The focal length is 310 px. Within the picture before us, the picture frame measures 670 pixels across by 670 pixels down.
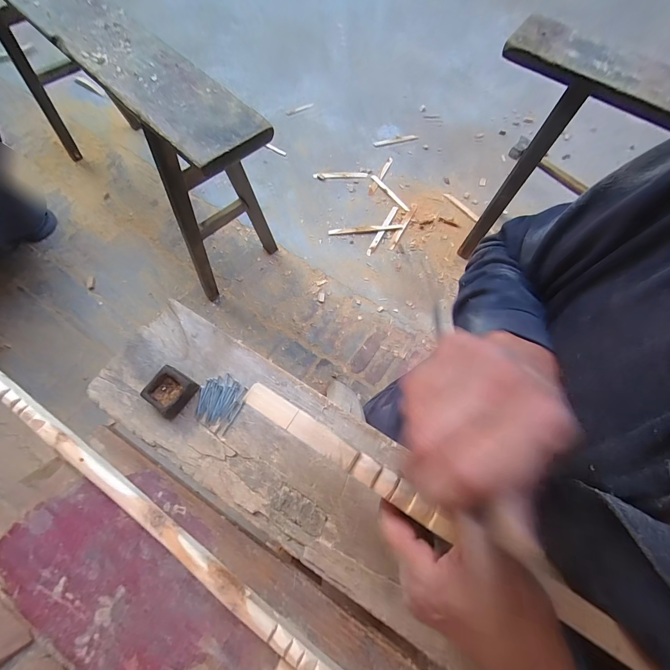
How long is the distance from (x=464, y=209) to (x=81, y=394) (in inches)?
55.63

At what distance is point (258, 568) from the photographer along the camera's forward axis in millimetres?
347

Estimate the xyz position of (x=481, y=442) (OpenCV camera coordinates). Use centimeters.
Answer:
(7.1, 5.2, 15.0)

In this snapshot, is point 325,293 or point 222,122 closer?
point 222,122

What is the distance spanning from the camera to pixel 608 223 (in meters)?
0.232

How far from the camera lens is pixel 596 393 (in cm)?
21.6

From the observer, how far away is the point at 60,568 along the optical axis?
0.342 m

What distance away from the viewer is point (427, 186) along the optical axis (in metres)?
1.221

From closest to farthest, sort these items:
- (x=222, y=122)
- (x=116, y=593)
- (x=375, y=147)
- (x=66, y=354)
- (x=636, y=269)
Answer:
(x=636, y=269)
(x=116, y=593)
(x=222, y=122)
(x=66, y=354)
(x=375, y=147)

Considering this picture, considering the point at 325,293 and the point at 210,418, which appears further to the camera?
the point at 325,293

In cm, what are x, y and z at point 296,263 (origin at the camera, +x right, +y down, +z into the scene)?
(-13.0, -24.4, 104.9)

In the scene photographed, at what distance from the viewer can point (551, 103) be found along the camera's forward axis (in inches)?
61.37

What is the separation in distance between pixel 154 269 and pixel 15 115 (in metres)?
1.147

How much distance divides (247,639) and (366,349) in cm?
71.0

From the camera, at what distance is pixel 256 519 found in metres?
0.357

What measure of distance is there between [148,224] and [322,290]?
689mm

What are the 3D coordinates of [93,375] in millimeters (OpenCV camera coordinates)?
(-696, 115, 890)

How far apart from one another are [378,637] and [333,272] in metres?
0.879

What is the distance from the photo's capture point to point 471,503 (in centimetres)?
14.2

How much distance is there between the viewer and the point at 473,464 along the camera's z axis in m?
0.144

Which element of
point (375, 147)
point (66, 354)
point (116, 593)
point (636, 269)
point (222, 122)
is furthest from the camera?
point (375, 147)

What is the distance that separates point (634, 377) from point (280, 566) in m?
0.379
